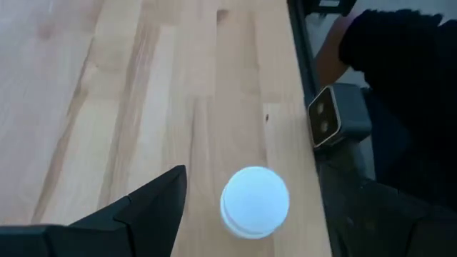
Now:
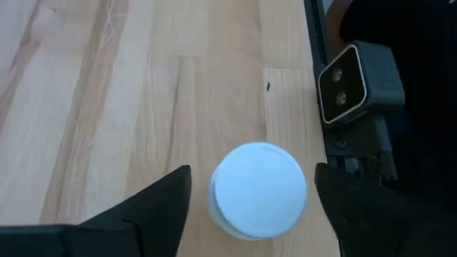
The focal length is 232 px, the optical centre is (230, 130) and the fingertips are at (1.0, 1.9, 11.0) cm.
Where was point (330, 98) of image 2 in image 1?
[317, 126]
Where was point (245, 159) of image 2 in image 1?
[244, 178]
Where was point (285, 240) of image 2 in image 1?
[284, 241]
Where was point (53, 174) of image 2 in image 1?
[100, 196]
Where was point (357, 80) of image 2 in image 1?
[333, 113]
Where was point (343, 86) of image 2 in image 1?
[324, 117]
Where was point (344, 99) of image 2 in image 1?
[326, 127]
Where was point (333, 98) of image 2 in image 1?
[318, 127]
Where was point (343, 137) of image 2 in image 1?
[329, 157]
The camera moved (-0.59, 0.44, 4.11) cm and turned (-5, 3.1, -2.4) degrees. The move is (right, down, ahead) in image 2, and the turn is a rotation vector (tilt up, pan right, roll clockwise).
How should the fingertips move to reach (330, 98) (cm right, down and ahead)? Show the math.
Same point in image 1: (317, 126)
Lens distortion: small
Without the rotation = (317, 126) rotated by (5, -3.1, 2.4) degrees = (304, 109)
Shift in x = 304 − 330 = -26 px
Pixels from centre = 304 − 230 = 74 px
Depth = (focal length × move right − pixels from centre × move ahead) / shift = (232 × (-0.59) − 74 × 4.11) / (-26) = (-136.88 − 304.14) / (-26) = -441.02 / (-26) = 17.0 cm
Right of the camera = (x − centre x) × depth / focal length = (330 − 230) × 17.0 / 232 = 7.3 cm
Down from the camera = (y − centre y) × depth / focal length = (98 − 130) × 17.0 / 232 = -2.3 cm
Offset = (right, down, depth) − fingertips = (7.3, -2.3, 17.0) − (1.0, 1.9, 11.0) = (6.3, -4.2, 6.0) cm
Would closing now pinch that exact spot? no
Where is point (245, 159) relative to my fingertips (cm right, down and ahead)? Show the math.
Same point in image 1: (244, 178)
Lens distortion: small
Without the rotation = (244, 178) rotated by (5, -3.1, 2.4) degrees = (230, 157)
Shift in x = 230 − 245 = -15 px
Pixels from centre = 230 − 230 = 0 px
Depth = (focal length × move right − pixels from centre × move ahead) / shift = (232 × (-0.59) − 0 × 4.11) / (-15) = (-136.88 − 0) / (-15) = -136.88 / (-15) = 9.1 cm
Right of the camera = (x − centre x) × depth / focal length = (245 − 230) × 9.1 / 232 = 0.6 cm
Down from the camera = (y − centre y) × depth / focal length = (159 − 130) × 9.1 / 232 = 1.1 cm
Offset = (right, down, depth) − fingertips = (0.6, 1.1, 9.1) − (1.0, 1.9, 11.0) = (-0.4, -0.8, -1.9) cm
Would closing now pinch that exact spot? maybe
